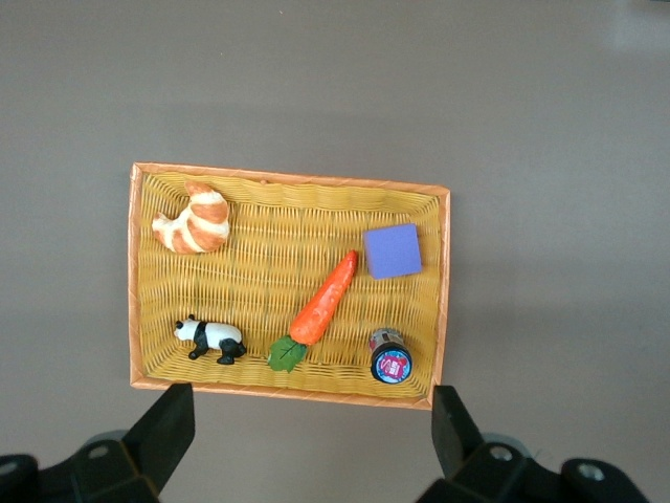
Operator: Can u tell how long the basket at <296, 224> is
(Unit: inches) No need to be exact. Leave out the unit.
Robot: 16
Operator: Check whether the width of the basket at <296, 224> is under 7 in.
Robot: No
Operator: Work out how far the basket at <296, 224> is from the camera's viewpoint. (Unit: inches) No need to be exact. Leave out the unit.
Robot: 22
